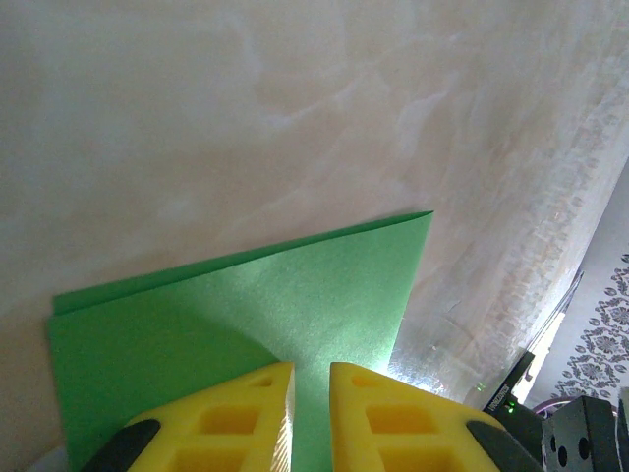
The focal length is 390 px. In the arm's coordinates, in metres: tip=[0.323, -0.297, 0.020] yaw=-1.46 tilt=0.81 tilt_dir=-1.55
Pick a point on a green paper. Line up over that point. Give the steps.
Green paper: at (296, 306)
Where the gripper would land: (298, 370)
Error right in the picture ≈ -0.001 m
Error up in the picture ≈ 0.021 m
Picture right, in the arm's axes = (cos(yaw), sin(yaw)) = (cos(-1.46), sin(-1.46)) = (0.111, -0.994)
Picture up, in the arm's axes = (-sin(yaw), cos(yaw)) = (0.994, 0.111)
Move = error right · picture right + error up · picture up = -0.001 · (0.111, -0.994) + 0.021 · (0.994, 0.111) = (0.021, 0.003) m
Goal = tip + move = (0.323, -0.297) + (0.021, 0.003) = (0.344, -0.294) m
Length of the move = √(0.021² + 0.003²) = 0.021 m
Lined up to begin with (within 0.02 m)? 0.021 ≥ 0.02, so no
